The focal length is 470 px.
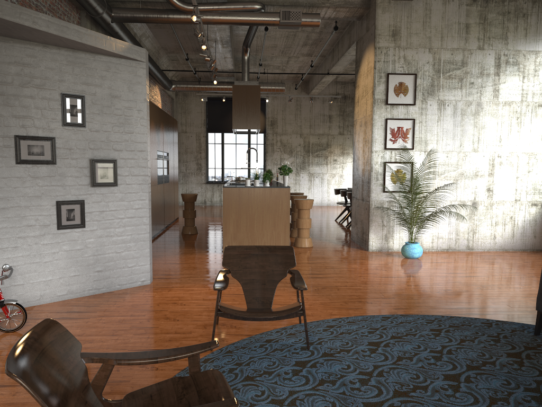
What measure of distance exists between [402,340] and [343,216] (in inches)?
456

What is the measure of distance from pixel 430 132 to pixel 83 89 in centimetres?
624

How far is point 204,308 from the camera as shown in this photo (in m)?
5.33

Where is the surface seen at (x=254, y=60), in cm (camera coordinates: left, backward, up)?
(55, -1604, 541)

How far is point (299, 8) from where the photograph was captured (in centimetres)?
907

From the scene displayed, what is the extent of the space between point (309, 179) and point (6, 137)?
1574 centimetres

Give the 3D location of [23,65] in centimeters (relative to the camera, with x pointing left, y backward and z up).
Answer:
(270, -511, 166)

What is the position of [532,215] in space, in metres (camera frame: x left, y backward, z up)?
(-5.16, -9.24, 0.06)

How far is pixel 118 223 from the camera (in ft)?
19.8

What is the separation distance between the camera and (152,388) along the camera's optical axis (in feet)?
8.77

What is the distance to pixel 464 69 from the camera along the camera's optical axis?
8.86 m

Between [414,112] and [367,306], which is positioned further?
[414,112]

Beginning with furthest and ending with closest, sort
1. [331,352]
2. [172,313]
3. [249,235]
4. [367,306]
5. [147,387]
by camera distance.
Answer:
[249,235], [367,306], [172,313], [331,352], [147,387]

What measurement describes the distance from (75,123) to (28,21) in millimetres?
1247

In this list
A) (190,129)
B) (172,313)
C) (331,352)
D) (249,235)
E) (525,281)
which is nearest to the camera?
(331,352)

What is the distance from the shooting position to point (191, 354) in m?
2.65

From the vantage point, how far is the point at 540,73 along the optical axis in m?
8.95

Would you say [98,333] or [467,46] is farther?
[467,46]

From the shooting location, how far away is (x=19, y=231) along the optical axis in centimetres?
521

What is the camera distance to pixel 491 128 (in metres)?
9.01

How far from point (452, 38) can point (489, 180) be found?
9.13 feet

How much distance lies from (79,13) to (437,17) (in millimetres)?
6510

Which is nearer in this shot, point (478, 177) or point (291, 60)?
point (478, 177)
